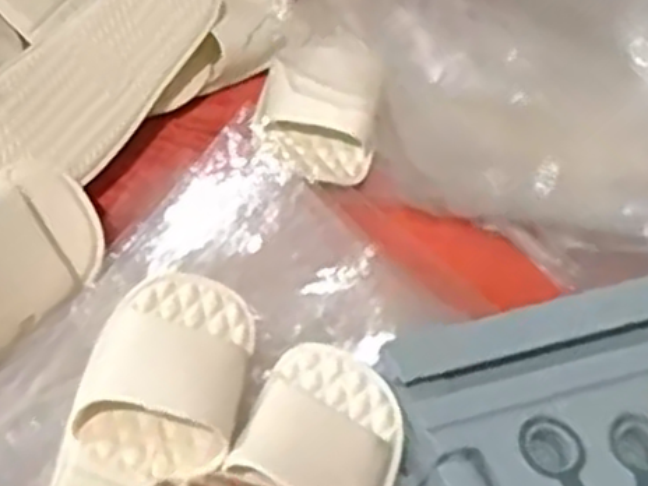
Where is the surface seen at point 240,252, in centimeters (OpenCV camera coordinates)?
(-6.2, 0.7, 69.8)

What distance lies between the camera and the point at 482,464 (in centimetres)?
63.9

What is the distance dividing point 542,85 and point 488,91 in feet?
0.153

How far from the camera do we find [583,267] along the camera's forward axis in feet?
2.627

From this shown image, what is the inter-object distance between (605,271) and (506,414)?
0.188 metres

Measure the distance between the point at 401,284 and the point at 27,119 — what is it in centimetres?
31.1

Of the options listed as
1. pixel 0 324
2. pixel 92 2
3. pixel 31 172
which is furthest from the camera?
pixel 92 2

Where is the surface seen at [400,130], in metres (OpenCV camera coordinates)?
(0.060, -0.095, 0.816)

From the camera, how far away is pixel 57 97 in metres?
0.732

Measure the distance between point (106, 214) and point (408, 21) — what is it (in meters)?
0.304

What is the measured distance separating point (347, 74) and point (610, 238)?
24.5 centimetres

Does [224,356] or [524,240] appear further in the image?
[524,240]

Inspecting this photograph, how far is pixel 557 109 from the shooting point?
825 mm

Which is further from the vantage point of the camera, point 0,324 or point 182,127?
point 182,127

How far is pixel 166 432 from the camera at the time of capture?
0.633 meters

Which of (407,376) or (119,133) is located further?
(119,133)

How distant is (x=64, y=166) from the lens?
718 millimetres

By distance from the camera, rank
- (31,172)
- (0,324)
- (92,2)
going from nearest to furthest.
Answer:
(0,324) < (31,172) < (92,2)

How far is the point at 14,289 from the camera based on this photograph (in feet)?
2.079

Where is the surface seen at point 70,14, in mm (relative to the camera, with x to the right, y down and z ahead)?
(-216, -197, 779)

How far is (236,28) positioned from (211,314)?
308mm

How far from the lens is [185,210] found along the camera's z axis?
70.0 centimetres

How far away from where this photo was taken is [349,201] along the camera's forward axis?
0.816m
